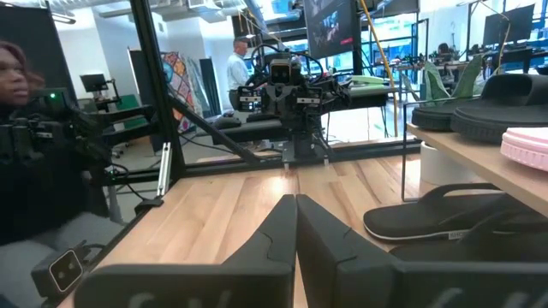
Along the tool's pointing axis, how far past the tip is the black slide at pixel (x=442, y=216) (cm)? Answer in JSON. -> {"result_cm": 25.5}
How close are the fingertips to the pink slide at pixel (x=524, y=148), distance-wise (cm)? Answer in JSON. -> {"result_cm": 22.9}
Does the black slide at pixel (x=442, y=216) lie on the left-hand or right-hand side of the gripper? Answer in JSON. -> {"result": "right"}
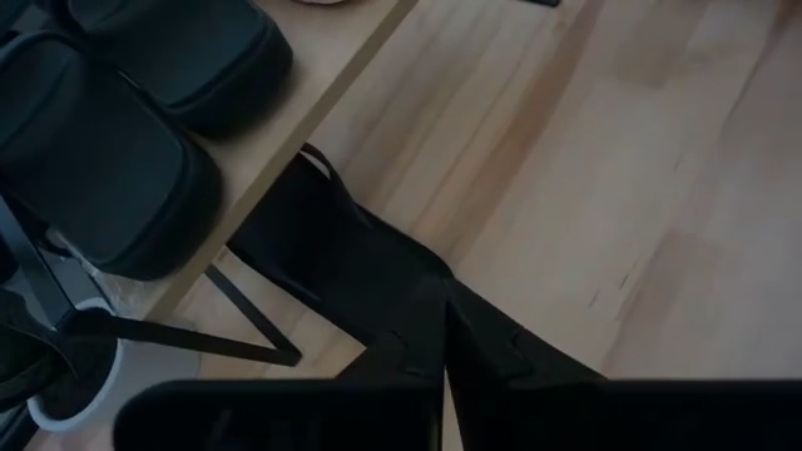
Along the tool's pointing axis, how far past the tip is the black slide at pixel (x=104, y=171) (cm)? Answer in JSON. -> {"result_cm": 10.9}
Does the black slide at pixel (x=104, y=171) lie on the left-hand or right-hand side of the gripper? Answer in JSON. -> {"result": "left"}
